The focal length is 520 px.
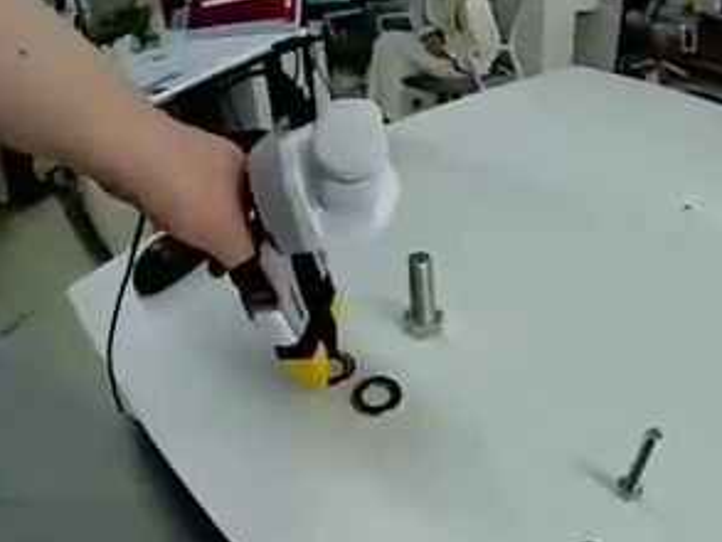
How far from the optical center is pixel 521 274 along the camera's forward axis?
0.463m

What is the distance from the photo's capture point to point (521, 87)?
3.258 ft

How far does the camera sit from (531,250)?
49.3 cm

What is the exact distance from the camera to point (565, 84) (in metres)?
1.002

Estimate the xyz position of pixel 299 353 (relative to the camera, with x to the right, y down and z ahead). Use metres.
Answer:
(-0.041, 0.053, 0.336)

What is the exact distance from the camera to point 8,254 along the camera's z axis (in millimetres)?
2650

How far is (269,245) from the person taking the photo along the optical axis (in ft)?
0.972

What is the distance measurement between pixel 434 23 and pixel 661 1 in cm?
277.6

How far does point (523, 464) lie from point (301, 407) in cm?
16.2

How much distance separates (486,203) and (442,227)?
0.243 feet

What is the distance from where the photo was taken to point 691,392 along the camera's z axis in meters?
0.318

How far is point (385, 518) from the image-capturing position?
0.283 meters

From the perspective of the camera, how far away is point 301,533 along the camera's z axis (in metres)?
0.282

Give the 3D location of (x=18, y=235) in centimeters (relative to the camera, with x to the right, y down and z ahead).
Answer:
(-223.9, -31.5, 285.2)

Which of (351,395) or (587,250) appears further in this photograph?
(587,250)

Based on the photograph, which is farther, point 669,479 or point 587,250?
point 587,250

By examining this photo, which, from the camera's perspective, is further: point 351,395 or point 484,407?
point 351,395

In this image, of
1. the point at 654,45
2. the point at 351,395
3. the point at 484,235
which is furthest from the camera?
the point at 654,45

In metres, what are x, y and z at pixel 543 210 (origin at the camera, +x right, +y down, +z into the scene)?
(0.201, -0.071, 0.555)

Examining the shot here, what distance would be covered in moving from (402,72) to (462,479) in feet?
8.902

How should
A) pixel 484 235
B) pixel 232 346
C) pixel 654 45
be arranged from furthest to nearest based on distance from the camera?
pixel 654 45
pixel 484 235
pixel 232 346

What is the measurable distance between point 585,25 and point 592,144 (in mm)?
3790

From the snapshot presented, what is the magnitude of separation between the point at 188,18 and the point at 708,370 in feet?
3.319
